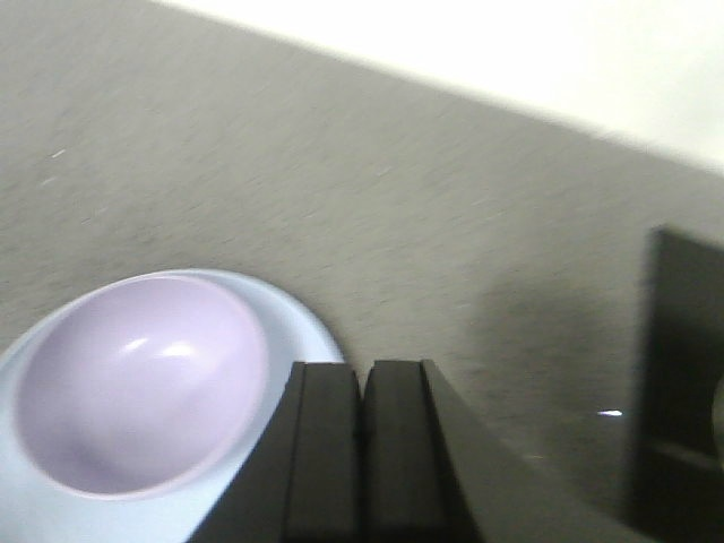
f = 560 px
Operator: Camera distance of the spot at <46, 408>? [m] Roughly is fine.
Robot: 0.32 m
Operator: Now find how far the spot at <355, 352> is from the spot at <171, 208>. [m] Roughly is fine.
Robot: 0.20 m
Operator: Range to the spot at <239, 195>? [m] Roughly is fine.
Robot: 0.48 m
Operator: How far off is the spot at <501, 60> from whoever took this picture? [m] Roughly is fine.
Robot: 0.54 m
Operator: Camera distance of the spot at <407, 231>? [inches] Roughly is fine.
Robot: 19 in
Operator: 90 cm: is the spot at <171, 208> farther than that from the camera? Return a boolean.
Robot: False
